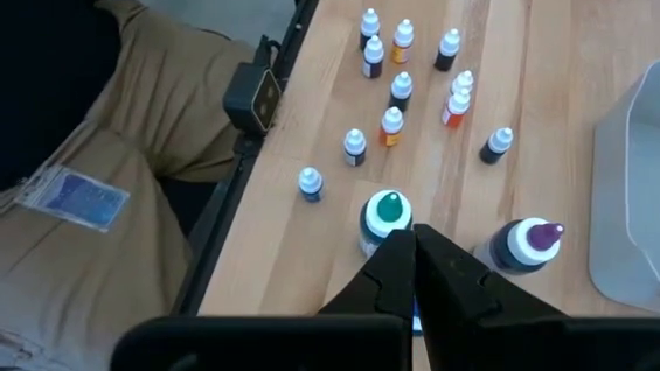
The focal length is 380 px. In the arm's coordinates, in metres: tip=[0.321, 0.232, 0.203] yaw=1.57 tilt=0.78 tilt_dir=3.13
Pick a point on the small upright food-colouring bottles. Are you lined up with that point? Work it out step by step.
Small upright food-colouring bottles: pixel (401, 85)
Where the gripper would land if lowered vertically: (386, 304)
Gap right in the image: about 0.013 m
Gap up in the image: about 0.178 m
Image right, in the arm's axes = (cos(yaw), sin(yaw)) = (cos(1.57), sin(1.57)) = (0.001, 1.000)
Image up, in the arm's axes = (-sin(yaw), cos(yaw)) = (-1.000, 0.001)
Move = gap right * image right + gap up * image up = 0.013 * (0.001, 1.000) + 0.178 * (-1.000, 0.001) = (-0.178, 0.013) m
Goal = tip + move = (0.321, 0.232) + (-0.178, 0.013) = (0.143, 0.245) m
Distance to move = sqrt((-0.178)^2 + 0.013^2) = 0.178 m
Lined up (within 0.02 m)? 0.178 >= 0.02, so no
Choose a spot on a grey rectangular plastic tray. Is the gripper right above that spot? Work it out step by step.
Grey rectangular plastic tray: pixel (654, 183)
Where the gripper would land if lowered vertically: (386, 304)
Gap right in the image: about 0.251 m
Gap up in the image: about 0.107 m
Image right, in the arm's axes = (cos(yaw), sin(yaw)) = (cos(1.57), sin(1.57)) = (0.001, 1.000)
Image up, in the arm's axes = (-sin(yaw), cos(yaw)) = (-1.000, 0.001)
Move = gap right * image right + gap up * image up = 0.251 * (0.001, 1.000) + 0.107 * (-1.000, 0.001) = (-0.107, 0.251) m
Goal = tip + move = (0.321, 0.232) + (-0.107, 0.251) = (0.214, 0.483) m
Distance to move = sqrt((-0.107)^2 + 0.251^2) = 0.273 m
Lined up (within 0.02 m)? 0.273 >= 0.02, so no
